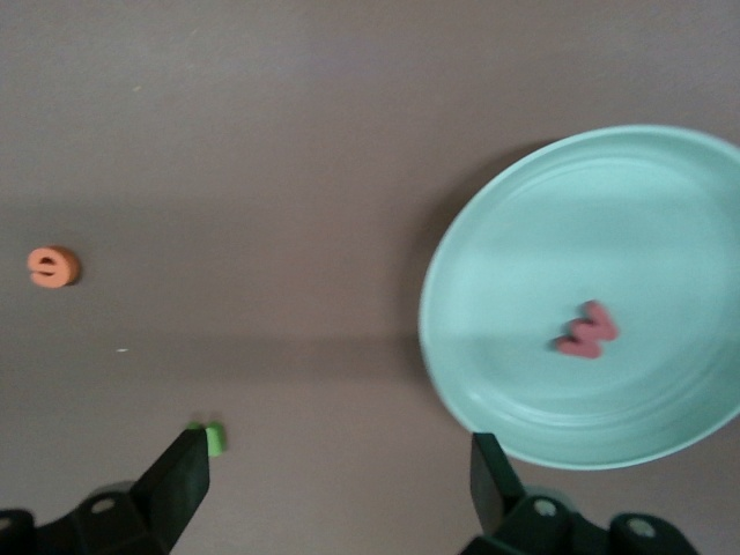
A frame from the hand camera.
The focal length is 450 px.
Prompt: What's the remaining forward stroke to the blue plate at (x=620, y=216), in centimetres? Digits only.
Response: 8.7

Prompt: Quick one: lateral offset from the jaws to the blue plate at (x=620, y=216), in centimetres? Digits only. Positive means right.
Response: +14.6

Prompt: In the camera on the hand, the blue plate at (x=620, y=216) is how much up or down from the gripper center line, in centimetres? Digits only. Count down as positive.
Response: -8.4

